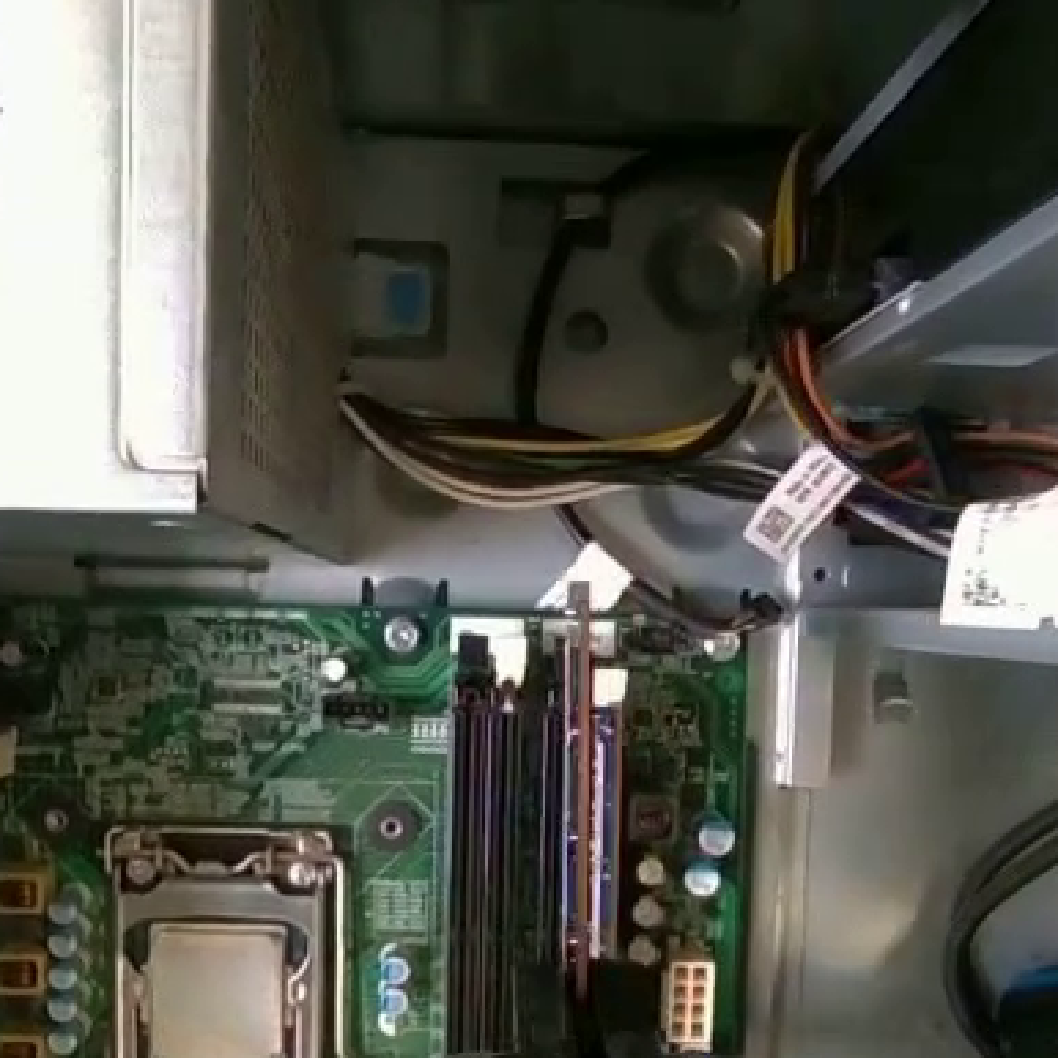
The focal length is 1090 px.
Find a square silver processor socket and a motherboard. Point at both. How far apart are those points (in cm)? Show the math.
Square silver processor socket: pixel (212, 974), depth ≈ 24.0 cm
Motherboard: pixel (12, 889), depth ≈ 23.6 cm
Difference across the image ≈ 4.7 cm
Depth difference = 24.0 − 23.6 = 0.4 cm
Straight-line distance = √(difference across the image² + depth difference²) = √(4.7² + 0.4²) = 4.7 cm
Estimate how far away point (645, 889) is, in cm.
24.2
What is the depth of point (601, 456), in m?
0.242
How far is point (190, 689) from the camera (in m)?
0.241
